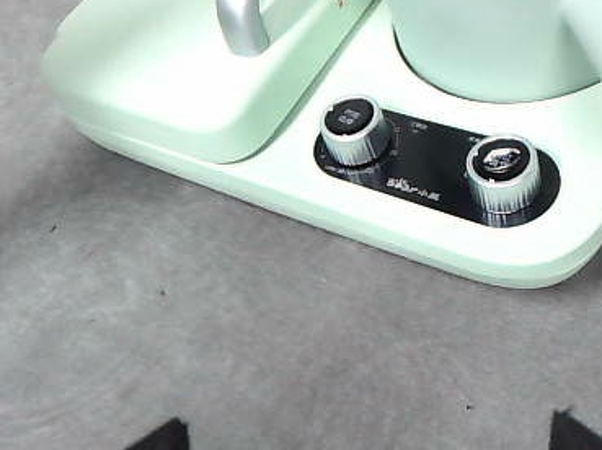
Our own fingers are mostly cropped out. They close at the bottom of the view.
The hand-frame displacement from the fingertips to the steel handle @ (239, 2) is 2.6 inches to the left, 2.4 inches up and 11.7 inches forward.
